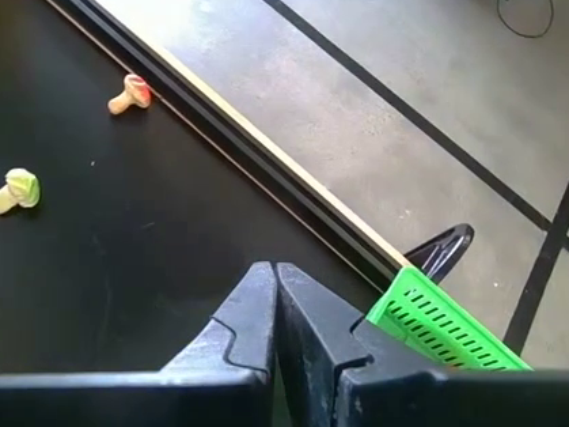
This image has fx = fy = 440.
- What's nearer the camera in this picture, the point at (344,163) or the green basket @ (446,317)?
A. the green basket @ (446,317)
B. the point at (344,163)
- A
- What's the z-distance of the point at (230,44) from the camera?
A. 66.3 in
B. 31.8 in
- A
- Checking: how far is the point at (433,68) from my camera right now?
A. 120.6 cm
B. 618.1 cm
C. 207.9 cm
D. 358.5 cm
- C
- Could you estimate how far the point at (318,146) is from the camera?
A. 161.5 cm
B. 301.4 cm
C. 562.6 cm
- A
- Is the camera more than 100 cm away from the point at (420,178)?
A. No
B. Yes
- B
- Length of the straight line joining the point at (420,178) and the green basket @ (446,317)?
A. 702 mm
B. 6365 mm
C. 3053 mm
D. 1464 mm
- D
